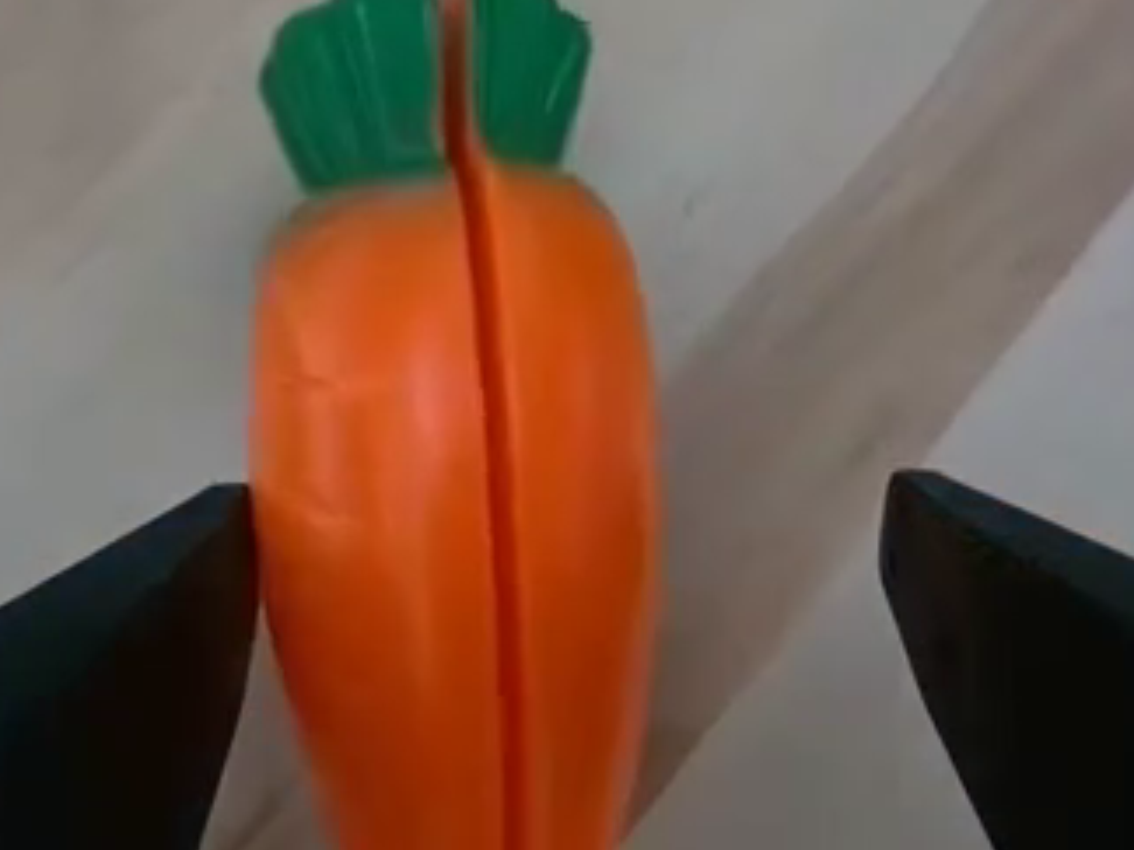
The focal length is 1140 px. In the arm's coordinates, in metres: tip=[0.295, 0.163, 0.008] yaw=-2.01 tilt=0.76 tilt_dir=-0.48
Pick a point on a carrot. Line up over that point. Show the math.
Carrot: pixel (460, 578)
Where the gripper would land: (566, 528)
Offset right in the image ≈ -0.010 m
Offset up in the image ≈ -0.008 m
Image right, in the arm's axes = (cos(yaw), sin(yaw)) = (cos(-2.01), sin(-2.01)) = (-0.425, -0.905)
Image up, in the arm's axes = (-sin(yaw), cos(yaw)) = (0.905, -0.425)
Move = offset right * image right + offset up * image up = -0.010 * (-0.425, -0.905) + (-0.008) * (0.905, -0.425) = (-0.003, 0.012) m
Target = tip + move = (0.295, 0.163) + (-0.003, 0.012) = (0.292, 0.175) m
Length of the move = sqrt((-0.003)^2 + 0.012^2) = 0.012 m
Lined up already (within 0.02 m)? 0.012 < 0.02, so yes
